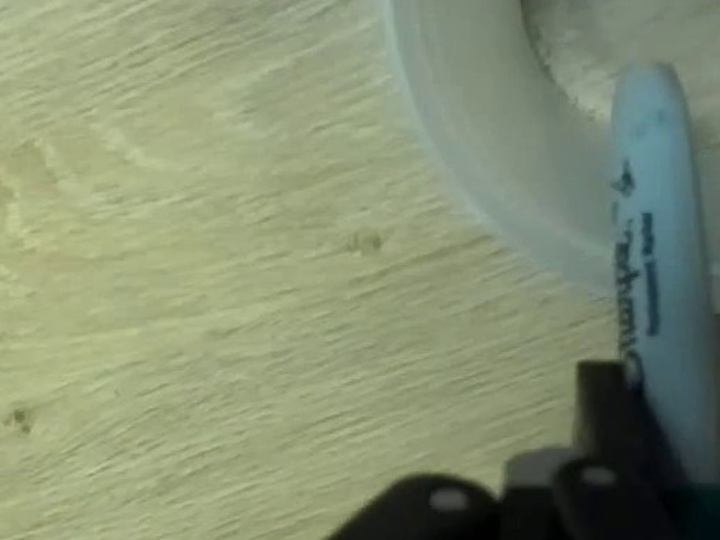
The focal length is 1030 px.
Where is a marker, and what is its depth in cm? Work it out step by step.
Pixel: (657, 201)
Opposite edges: (622, 362), (715, 348)
Apparent size = √((715 - 622)² + (362 - 348)²) = 94 px
True size ≈ 1.5 cm
Depth = focal length · true size / apparent size = 1030 · 1.5 / 94 = 16.4 cm
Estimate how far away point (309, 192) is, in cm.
27.1
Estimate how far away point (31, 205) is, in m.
0.281
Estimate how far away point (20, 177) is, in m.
0.279
